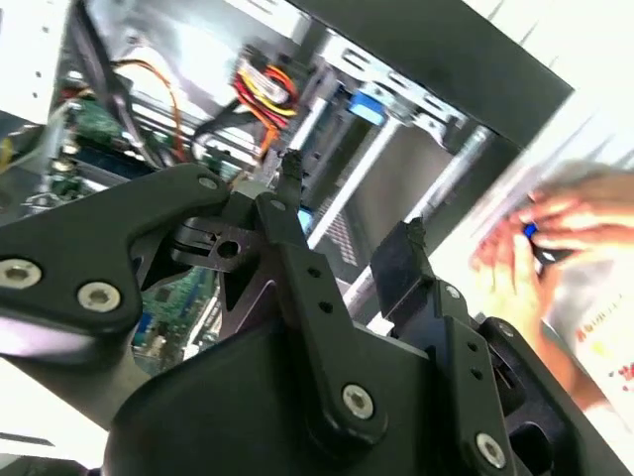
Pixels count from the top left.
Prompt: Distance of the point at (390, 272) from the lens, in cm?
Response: approx. 14.0 centimetres

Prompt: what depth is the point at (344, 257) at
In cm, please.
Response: approx. 29.6 centimetres

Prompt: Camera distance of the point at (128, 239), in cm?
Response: approx. 7.5 centimetres

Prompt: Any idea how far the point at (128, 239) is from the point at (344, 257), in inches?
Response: approx. 9.0 inches

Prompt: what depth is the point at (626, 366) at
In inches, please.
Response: approx. 21.1 inches

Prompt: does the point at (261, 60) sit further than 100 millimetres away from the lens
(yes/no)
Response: yes

